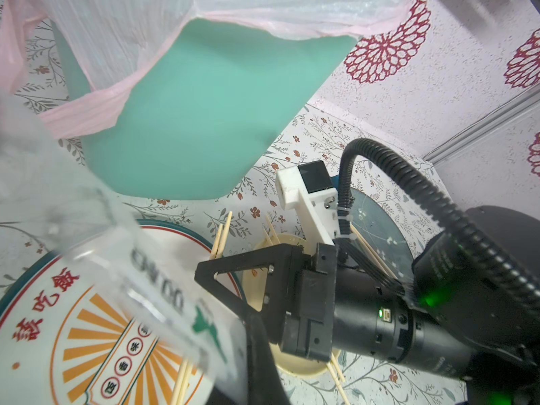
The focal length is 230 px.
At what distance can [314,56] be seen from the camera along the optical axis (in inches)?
5.07

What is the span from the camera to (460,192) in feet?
2.588

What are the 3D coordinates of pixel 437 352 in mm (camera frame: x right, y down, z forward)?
(101, 86, 148)

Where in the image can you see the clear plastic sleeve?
(84, 217)

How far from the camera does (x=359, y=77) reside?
57.1 centimetres

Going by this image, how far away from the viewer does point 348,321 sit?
154mm

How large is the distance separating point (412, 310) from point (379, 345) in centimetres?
3.1

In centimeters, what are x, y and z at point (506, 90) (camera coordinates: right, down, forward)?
(63.0, -28.1, 66.0)

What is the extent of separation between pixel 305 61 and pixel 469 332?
16.1 centimetres

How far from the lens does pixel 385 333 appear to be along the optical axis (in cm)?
15.2

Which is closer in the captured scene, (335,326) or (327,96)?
(335,326)

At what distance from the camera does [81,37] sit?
0.295 feet

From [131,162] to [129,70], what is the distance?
3.72 inches

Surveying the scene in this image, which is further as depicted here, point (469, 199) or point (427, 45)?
point (469, 199)

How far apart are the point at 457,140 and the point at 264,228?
79.9 cm

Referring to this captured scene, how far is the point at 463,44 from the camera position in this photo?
1.774 ft

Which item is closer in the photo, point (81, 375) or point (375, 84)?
point (81, 375)

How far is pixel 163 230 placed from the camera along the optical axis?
0.777 ft
